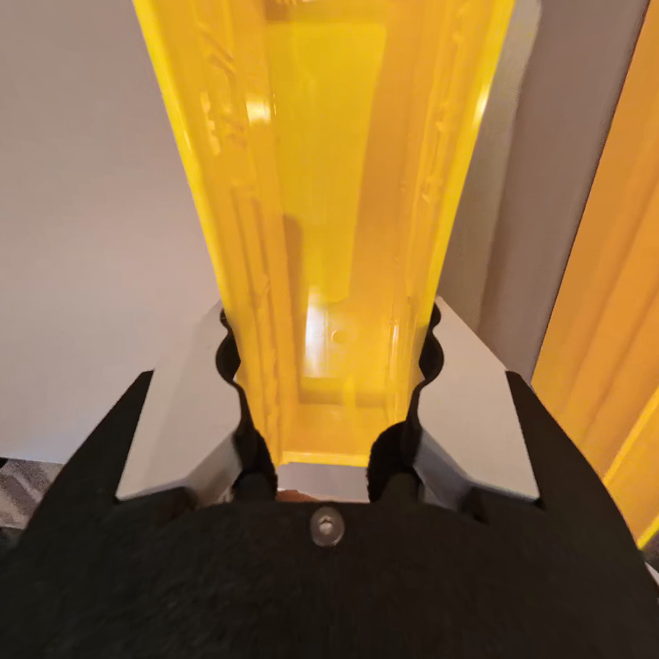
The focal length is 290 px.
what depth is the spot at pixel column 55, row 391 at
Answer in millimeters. 326 millimeters
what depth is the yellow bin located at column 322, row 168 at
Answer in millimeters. 172 millimeters
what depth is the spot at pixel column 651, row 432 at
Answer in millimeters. 131 millimeters
